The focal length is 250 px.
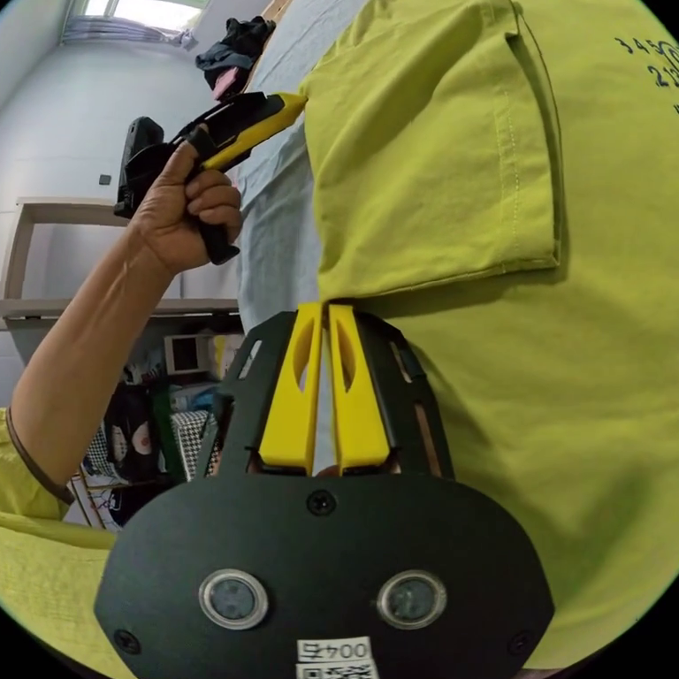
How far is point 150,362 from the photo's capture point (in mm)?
1166

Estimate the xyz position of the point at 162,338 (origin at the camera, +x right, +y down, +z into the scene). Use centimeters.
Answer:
(-104.5, 1.2, 124.1)

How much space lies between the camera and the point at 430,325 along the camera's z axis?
0.153m

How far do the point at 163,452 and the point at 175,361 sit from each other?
0.524 meters

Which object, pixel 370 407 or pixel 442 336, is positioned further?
pixel 442 336

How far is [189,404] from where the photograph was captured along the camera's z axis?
1.181 meters

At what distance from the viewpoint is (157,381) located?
115.0cm

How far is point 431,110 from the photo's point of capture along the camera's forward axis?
108 millimetres

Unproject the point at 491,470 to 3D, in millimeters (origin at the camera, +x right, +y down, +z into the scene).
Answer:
(97, 85, 131)

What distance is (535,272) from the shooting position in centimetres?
10.5

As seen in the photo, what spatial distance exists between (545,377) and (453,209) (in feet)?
0.351

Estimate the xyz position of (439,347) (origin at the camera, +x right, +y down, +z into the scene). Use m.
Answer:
(0.063, 0.006, 0.150)

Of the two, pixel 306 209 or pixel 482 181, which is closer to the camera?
pixel 482 181

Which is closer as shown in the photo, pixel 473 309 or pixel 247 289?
pixel 473 309

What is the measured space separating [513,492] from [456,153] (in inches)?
8.10

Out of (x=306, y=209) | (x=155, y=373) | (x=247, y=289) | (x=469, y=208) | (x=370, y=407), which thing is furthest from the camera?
(x=155, y=373)

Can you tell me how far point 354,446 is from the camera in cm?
6.6

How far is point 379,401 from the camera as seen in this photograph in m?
0.078

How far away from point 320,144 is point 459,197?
0.141m

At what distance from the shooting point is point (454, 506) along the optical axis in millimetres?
48

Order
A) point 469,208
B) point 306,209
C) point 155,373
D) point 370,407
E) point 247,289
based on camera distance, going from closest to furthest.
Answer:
point 370,407 < point 469,208 < point 306,209 < point 247,289 < point 155,373

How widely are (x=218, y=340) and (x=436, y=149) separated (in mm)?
1469
